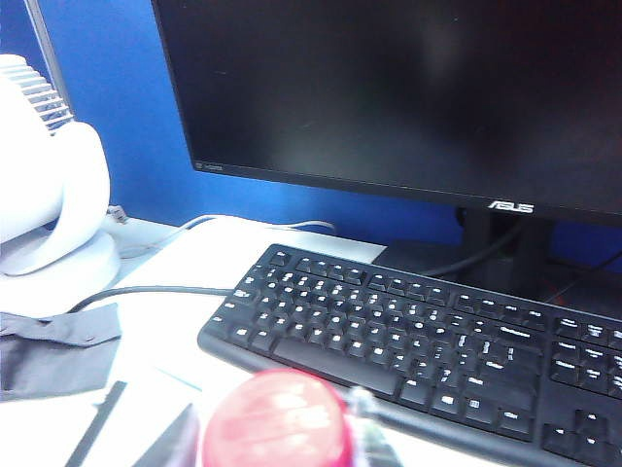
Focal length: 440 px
Is the grey cloth at (53, 344) leftwards compared to the claw? Return JSON.
=> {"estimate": true}
Estimate the camera's range to the grey cloth at (53, 344). (Unit: inches) Return JSON.
=> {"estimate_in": 16.3}
Still short of the keyboard at (418, 332) after the jaws advance 14 in straight ahead? Return JSON.
=> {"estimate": false}
If the gripper were to line up with the keyboard at (418, 332), would it shift left or right? Return JSON.
=> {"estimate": "right"}
